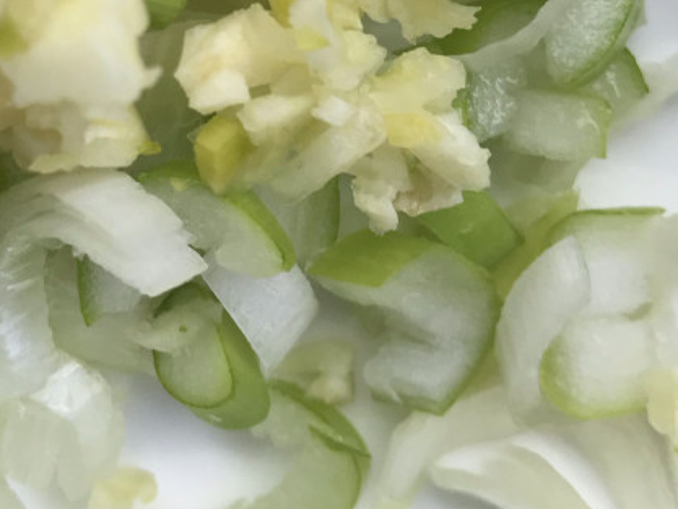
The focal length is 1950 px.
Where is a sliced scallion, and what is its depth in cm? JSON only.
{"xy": [415, 313], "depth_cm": 12.2}
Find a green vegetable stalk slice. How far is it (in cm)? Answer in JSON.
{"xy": [595, 2], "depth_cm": 12.3}
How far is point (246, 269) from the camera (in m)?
0.118
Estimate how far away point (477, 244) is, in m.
0.124
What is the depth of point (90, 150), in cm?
10.9
